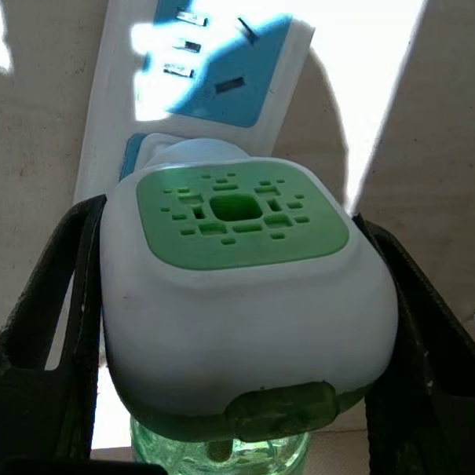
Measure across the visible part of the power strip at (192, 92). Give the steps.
True span ≈ 6.5 cm
Opposite edges: (95, 74), (285, 111)
Apparent span = √((285 − 95)² + (111 − 74)²) = 194 px
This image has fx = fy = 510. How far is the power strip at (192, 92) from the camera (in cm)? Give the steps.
Distance = focal length × true span / apparent span = 510 × 6.5 / 194 = 17.1 cm
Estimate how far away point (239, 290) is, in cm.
7.8
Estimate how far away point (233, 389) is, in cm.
7.7
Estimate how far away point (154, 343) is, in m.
0.077
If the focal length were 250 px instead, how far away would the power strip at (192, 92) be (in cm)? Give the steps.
Distance = focal length × true span / apparent span = 250 × 6.5 / 194 = 8.4 cm
